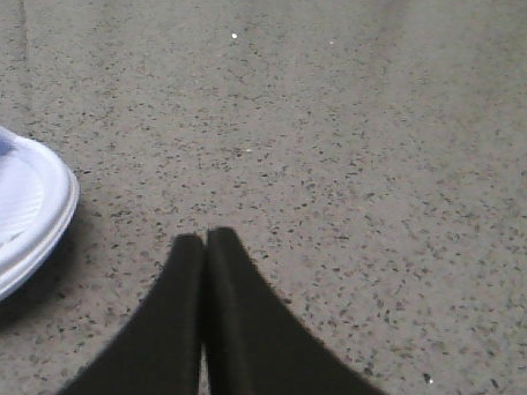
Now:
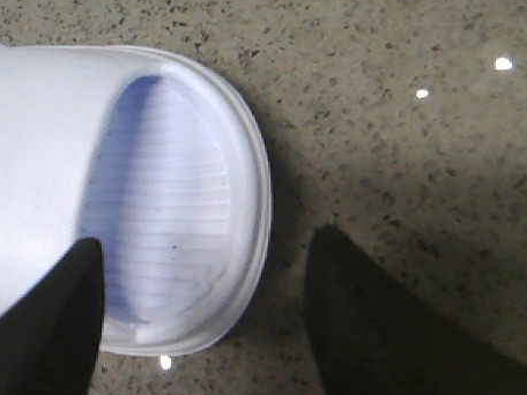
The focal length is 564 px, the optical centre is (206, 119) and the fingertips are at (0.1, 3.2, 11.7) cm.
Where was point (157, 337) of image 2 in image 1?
out of view
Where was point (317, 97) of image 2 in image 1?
[124, 203]
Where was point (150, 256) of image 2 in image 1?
out of view
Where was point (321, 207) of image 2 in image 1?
[105, 264]
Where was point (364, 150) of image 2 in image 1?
[149, 236]
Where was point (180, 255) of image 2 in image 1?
out of view
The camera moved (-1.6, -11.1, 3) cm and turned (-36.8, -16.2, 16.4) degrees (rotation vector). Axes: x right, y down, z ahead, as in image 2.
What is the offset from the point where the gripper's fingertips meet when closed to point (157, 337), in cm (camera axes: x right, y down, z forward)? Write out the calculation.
Same point in image 1: out of view, so can't triangulate
Depth ≈ 15.3 cm
Right of the camera = (x - centre x) × depth / focal length = (157 - 206) × 15.3 / 564 = -1.3 cm
Down from the camera = (y - centre y) × depth / focal length = (337 - 119) × 15.3 / 564 = 5.9 cm
From the fingertips = (right, down, depth) - fingertips = (-1.3, 5.9, 15.3) - (0.1, 3.2, 11.7) = (-1.4, 2.7, 3.6) cm
Between the fingers? no
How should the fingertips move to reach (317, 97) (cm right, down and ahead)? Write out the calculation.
Same point in image 1: (124, 203)
Lens distortion: small
Without the rotation = (124, 203) rotated by (36.8, 16.2, -16.4) degrees = (260, -184)
Shift in y = -184 - 97 = -281 px
Pixels from centre = -184 - 119 = -303 px
Depth = (focal length × move down - pixels from centre × move ahead) / shift = (564 × (-11.1) - (-303) × 3) / (-281) = (-6260.4 - (-909)) / (-281) = -5351.4 / (-281) = 19.0 cm
Right of the camera = (x - centre x) × depth / focal length = (317 - 206) × 19.0 / 564 = 3.7 cm
Down from the camera = (y - centre y) × depth / focal length = (97 - 119) × 19.0 / 564 = -0.7 cm
From the fingertips = (right, down, depth) - fingertips = (3.7, -0.7, 19.0) - (0.1, 3.2, 11.7) = (3.6, -3.9, 7.3) cm
Between the fingers? no
